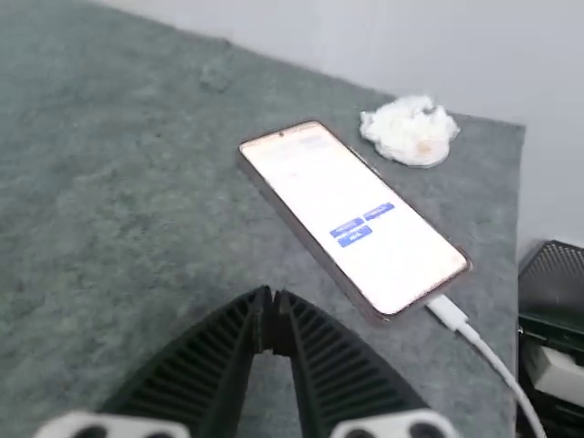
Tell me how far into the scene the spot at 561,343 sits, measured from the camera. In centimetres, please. About 64 cm from the camera.
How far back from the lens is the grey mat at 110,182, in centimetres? Around 25 cm.
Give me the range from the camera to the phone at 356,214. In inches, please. About 10 in.
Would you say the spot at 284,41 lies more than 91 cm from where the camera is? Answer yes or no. No
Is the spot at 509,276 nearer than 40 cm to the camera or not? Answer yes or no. Yes
